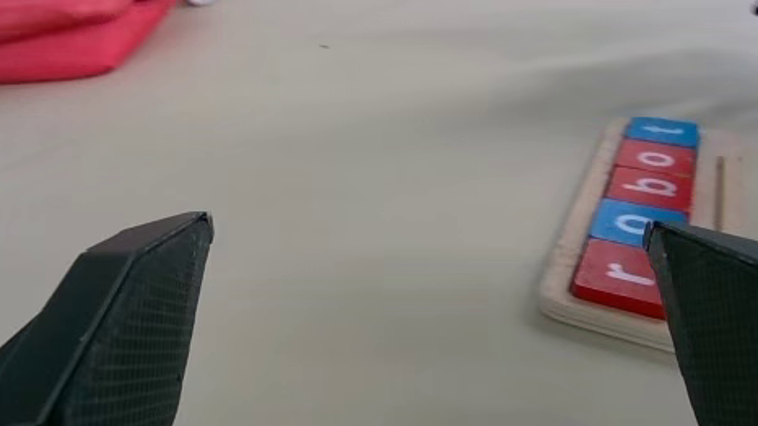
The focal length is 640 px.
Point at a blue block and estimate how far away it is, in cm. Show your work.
Location: (646, 129)
Endpoints: (628, 125), (698, 136)
Size in the image = sqrt((698 - 628)^2 + (136 - 125)^2) = 71 px
Actual size: about 3.2 cm
Distance = focal length * actual size / size in the image = 640 * 3.2 / 71 = 28.8 cm
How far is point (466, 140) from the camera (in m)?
0.329
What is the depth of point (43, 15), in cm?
42.4
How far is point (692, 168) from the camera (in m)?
0.272
